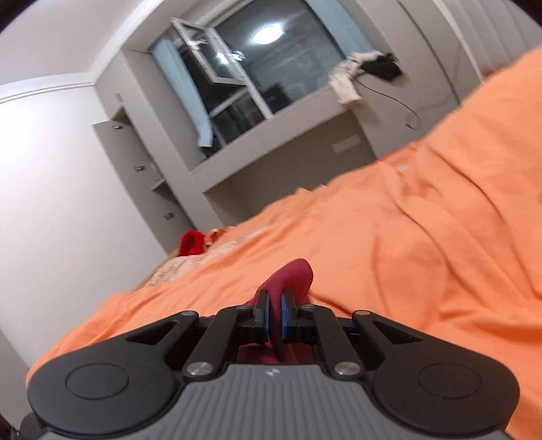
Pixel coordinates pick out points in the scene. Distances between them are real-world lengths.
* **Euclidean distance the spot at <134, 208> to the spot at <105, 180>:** 39.6 cm
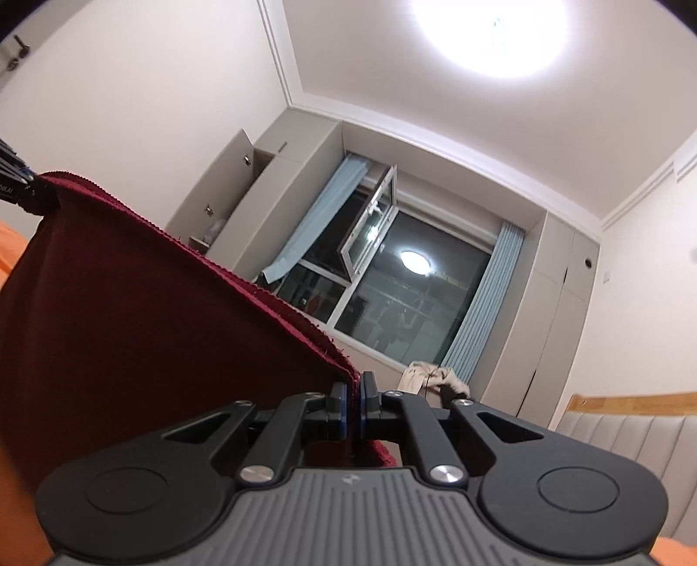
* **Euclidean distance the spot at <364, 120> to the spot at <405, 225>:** 106.3 cm
